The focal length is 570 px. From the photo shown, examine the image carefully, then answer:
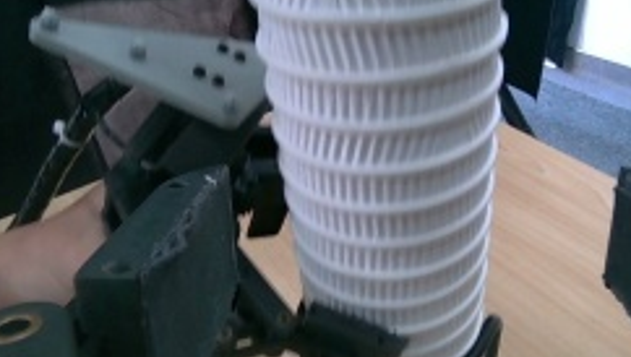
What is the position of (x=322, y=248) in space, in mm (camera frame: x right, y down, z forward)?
(3, 24, 198)

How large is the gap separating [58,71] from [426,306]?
1252 mm

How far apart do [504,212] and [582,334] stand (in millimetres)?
138

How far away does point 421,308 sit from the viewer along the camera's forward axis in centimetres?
20.3

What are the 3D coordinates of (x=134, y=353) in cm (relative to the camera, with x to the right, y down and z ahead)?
(-2.1, 2.1, 6.9)

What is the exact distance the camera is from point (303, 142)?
17.5 centimetres

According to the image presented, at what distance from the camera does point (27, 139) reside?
129.6 cm

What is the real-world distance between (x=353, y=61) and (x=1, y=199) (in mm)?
1363

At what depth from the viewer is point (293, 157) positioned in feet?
0.60

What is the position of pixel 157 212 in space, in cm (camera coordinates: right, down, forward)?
(-2.2, 0.5, 8.3)

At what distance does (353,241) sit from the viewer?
0.19 metres

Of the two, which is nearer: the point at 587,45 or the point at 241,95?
the point at 241,95

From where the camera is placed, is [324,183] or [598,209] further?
[598,209]

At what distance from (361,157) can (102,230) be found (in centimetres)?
12.6

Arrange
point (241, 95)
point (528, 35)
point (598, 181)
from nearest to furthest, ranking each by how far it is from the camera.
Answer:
point (241, 95) < point (598, 181) < point (528, 35)

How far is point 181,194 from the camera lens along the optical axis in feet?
0.29

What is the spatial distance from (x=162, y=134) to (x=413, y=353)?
124 mm

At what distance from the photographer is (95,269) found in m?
0.07

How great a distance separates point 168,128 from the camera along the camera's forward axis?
8.14 inches

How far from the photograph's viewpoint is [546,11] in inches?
54.20

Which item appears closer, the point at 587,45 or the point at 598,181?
the point at 598,181

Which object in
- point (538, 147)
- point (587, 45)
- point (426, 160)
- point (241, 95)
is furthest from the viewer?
point (587, 45)
